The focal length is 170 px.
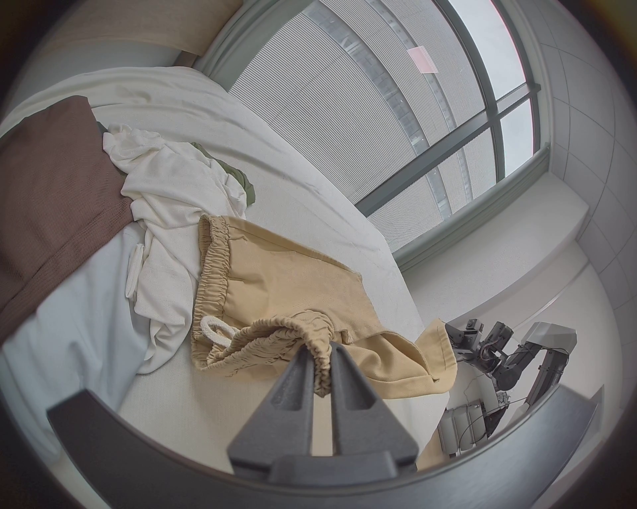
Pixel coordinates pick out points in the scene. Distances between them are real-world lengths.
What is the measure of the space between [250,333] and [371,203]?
1486 millimetres

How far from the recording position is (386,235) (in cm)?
166.8

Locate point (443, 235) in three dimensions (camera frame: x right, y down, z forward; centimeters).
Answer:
(135.5, -20.8, 160.3)

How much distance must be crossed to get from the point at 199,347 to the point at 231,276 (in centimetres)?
8.0

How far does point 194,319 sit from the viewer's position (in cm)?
13.6

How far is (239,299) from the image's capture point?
0.553 ft

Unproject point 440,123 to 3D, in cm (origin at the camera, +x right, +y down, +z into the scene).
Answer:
(99.1, -107.0, 98.2)

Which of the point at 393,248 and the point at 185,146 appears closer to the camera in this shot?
the point at 185,146

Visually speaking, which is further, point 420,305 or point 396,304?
point 420,305

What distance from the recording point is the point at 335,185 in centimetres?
130.3

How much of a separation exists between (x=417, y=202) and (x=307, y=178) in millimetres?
1201

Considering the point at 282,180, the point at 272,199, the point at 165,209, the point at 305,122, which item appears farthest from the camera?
the point at 305,122

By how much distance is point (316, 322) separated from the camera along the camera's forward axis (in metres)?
0.083

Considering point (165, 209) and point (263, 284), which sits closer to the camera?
point (165, 209)

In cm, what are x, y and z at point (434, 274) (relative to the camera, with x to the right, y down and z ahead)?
(135.4, 23.2, 176.3)

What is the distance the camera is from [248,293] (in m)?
0.182

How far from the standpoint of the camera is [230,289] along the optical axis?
0.165 metres

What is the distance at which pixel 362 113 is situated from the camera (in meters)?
0.924

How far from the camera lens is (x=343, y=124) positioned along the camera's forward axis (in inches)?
38.01

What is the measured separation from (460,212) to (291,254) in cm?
193.2

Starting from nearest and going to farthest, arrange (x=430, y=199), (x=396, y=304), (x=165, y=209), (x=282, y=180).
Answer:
(x=165, y=209), (x=282, y=180), (x=396, y=304), (x=430, y=199)

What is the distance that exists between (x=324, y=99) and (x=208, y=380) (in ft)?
4.285

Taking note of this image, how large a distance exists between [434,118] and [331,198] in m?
1.156
